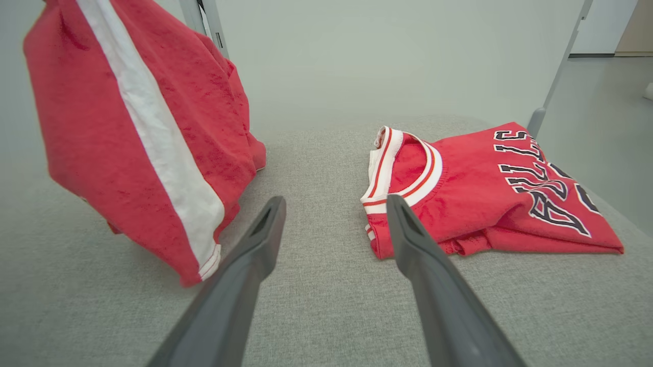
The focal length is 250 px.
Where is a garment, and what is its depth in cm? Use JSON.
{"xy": [493, 200], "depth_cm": 21.5}
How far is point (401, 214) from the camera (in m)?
0.094
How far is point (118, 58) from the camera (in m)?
0.140
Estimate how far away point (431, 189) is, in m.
0.240
